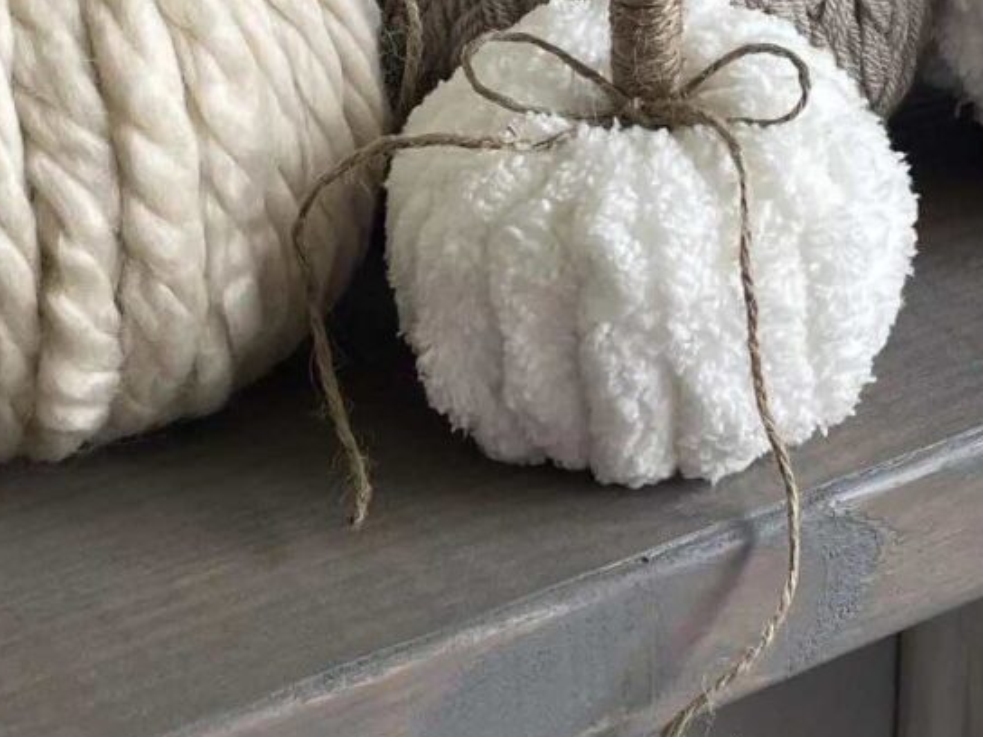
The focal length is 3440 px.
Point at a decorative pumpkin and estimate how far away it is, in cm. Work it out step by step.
Pixel: (640, 244)
Opposite edges: (530, 17), (790, 611)
Apparent size = √((790 - 530)² + (611 - 17)²) = 648 px
True size ≈ 13.2 cm
Depth = focal length · true size / apparent size = 3440 · 13.2 / 648 = 70.1 cm
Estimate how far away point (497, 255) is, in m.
0.693
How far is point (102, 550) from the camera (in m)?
0.699
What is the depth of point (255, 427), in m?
0.743
